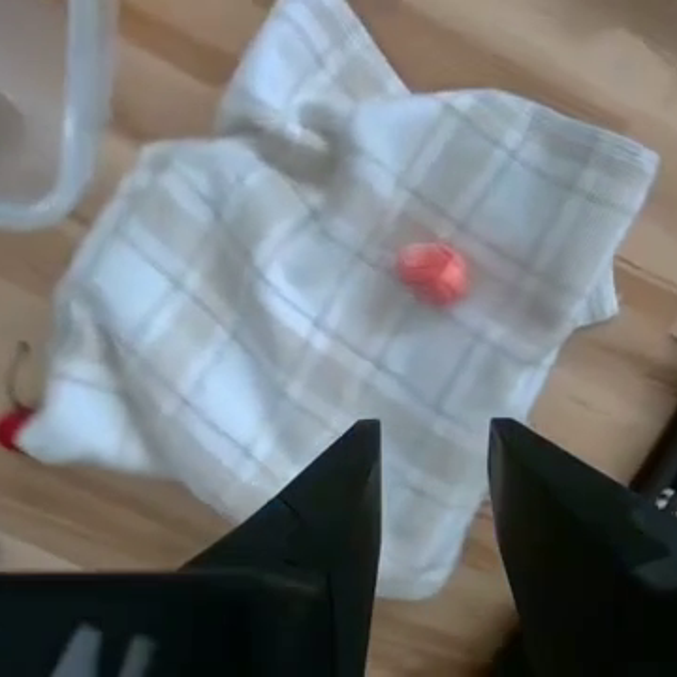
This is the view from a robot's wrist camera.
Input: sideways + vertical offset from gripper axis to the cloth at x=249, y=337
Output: left by 2.9 in; down by 1.8 in
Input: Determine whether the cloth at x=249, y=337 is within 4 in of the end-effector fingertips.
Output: nope
